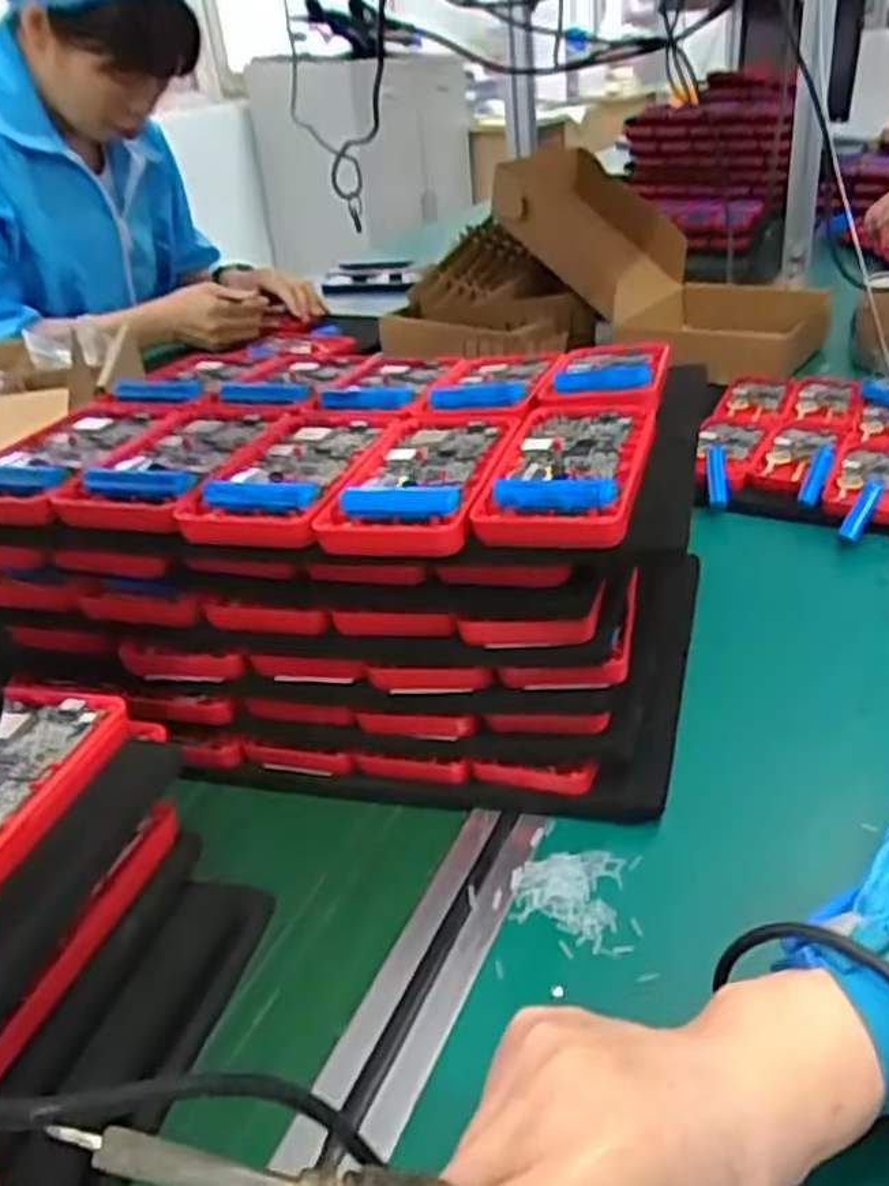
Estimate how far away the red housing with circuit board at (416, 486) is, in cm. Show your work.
Opposite edges: (318, 543), (517, 416)
Real size: about 10.7 cm
Size in the image = sqrt((517 - 318)^2 + (543 - 416)^2) = 236 px
Focal length: about 910 px
Depth = focal length * real size / size in the image = 910 * 10.7 / 236 = 41.3 cm
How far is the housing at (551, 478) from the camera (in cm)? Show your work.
Opposite edges: (472, 503), (635, 503)
Real size: about 7.2 cm
Size in the image = 635 - 472 = 163 px
Depth = focal length * real size / size in the image = 910 * 7.2 / 163 = 40.2 cm
